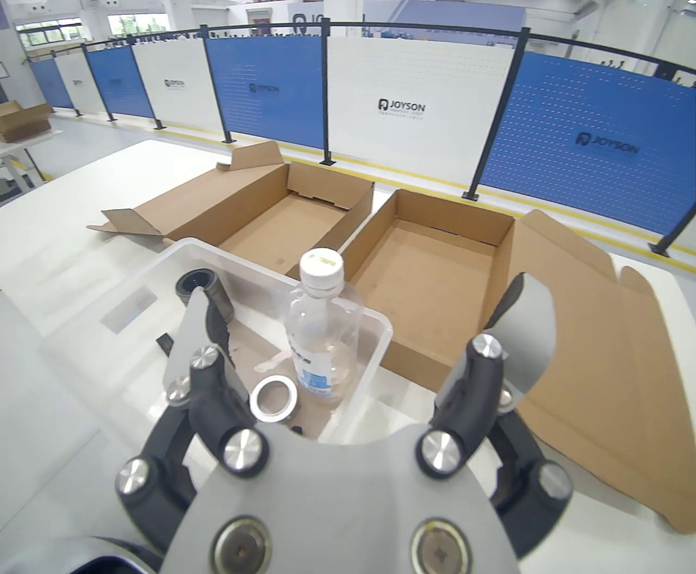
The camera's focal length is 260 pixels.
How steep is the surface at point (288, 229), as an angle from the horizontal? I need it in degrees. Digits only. 1
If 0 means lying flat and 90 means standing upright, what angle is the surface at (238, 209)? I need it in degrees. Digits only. 79
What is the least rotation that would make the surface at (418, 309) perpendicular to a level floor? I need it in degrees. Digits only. 89
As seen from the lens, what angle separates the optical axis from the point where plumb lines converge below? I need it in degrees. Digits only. 42
